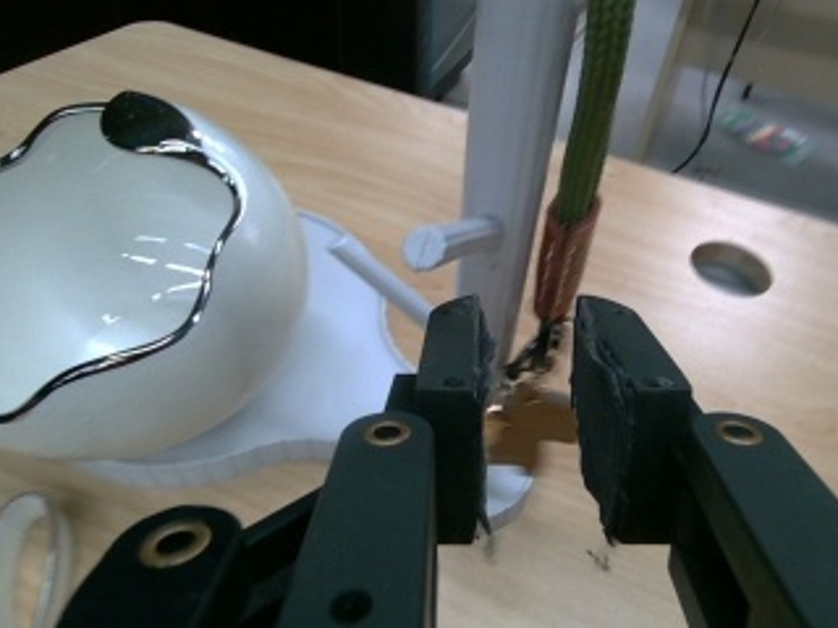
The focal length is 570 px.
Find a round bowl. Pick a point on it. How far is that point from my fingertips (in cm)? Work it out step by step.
Where the fingertips would meet: pixel (528, 346), depth ≈ 11.2 cm
Round bowl: pixel (119, 249), depth ≈ 24.4 cm
Forward = object depth - fingertip depth = 24.4 - 11.2 = 13.2 cm
Right of the fingertips ≈ -16.6 cm
Down from the fingertips ≈ -3.4 cm
Total distance = √(forward² + right² + down²) = √(13.2² + (-16.6)² + (-3.4)²) = 21.5 cm
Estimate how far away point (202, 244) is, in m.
0.243
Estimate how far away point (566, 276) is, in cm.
15.5
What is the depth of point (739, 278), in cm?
35.3
